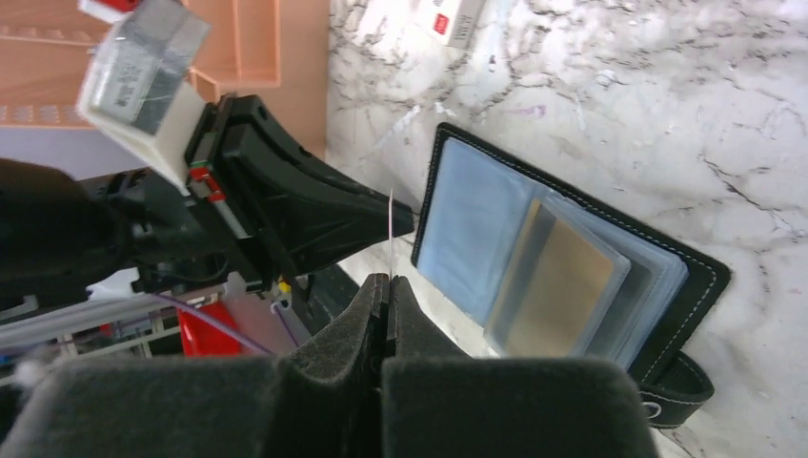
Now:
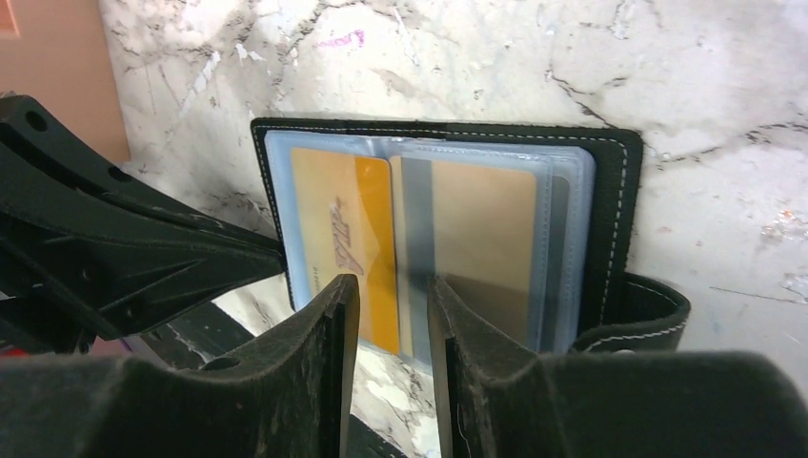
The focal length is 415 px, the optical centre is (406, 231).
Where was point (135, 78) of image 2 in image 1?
[344, 116]
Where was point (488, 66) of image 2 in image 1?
[648, 145]
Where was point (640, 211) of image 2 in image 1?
[773, 273]
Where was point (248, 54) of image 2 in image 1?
[444, 111]
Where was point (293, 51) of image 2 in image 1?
[483, 113]
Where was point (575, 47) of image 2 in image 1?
[727, 140]
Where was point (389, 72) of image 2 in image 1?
[562, 139]
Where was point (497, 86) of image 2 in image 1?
[654, 161]
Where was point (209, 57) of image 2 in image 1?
[410, 108]
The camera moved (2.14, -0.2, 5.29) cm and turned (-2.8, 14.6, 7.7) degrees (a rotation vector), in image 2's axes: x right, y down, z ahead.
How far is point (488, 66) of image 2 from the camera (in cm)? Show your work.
Match in image 1: (648, 145)
Lens distortion: small
With the camera's turn undone = (648, 145) rotated by (2.8, -14.6, -7.7) degrees = (511, 111)
Parallax in y = 111 - 66 = 45 px
Pixels from centre = 111 - 231 = -120 px
Depth = (focal length * move down - pixels from centre * move ahead) / parallax = (415 * (-0.2) - (-120) * 5.29) / 45 = (-83 - (-634.8)) / 45 = 551.8 / 45 = 12.3 cm
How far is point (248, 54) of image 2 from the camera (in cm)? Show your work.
Match in image 1: (444, 111)
Lens distortion: small
With the camera's turn undone = (444, 111) rotated by (2.8, -14.6, -7.7) degrees = (319, 90)
Parallax in x = 319 - 248 = 71 px
Pixels from centre = 319 - 406 = -87 px
Depth = (focal length * move right - pixels from centre * move ahead) / parallax = (415 * 2.14 - (-87) * 5.29) / 71 = (888.1 - (-460.23)) / 71 = 1348.33 / 71 = 19.0 cm
